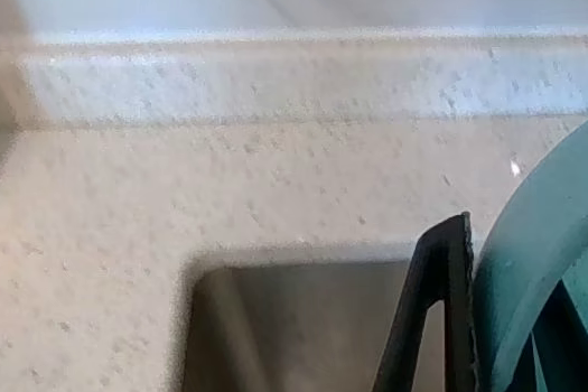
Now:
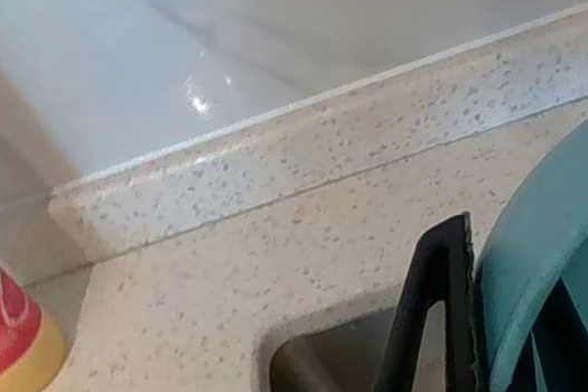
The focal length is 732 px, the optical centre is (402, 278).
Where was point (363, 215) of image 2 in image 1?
[318, 164]
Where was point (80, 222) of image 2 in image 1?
[20, 83]
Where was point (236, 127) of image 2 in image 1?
[214, 36]
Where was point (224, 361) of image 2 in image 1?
[150, 273]
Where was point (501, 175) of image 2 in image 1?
[458, 165]
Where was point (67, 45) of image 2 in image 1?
out of view
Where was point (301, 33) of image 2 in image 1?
out of view
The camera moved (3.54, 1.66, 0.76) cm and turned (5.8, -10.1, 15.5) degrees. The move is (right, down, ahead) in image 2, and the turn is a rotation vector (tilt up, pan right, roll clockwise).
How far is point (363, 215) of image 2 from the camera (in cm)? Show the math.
Same point in image 1: (318, 164)
Lens distortion: small
With the camera's turn undone = (318, 164) rotated by (-5.8, 10.1, -15.5) degrees = (429, 248)
Shift in x = 429 - 363 = 66 px
Pixels from centre = 429 - 402 = 27 px
Depth = (focal length · move right - pixels from centre · move ahead) / shift = (732 · 3.54 - 27 · 0.76) / 66 = (2591.28 - 20.52) / 66 = 2570.76 / 66 = 39.0 cm
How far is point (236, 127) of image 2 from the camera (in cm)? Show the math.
Same point in image 1: (214, 36)
Lens distortion: small
With the camera's turn undone = (214, 36) rotated by (-5.8, 10.1, -15.5) degrees = (304, 160)
Shift in x = 304 - 236 = 68 px
Pixels from centre = 304 - 402 = -98 px
Depth = (focal length · move right - pixels from centre · move ahead) / shift = (732 · 3.54 - (-98) · 0.76) / 68 = (2591.28 - (-74.48)) / 68 = 2665.76 / 68 = 39.2 cm
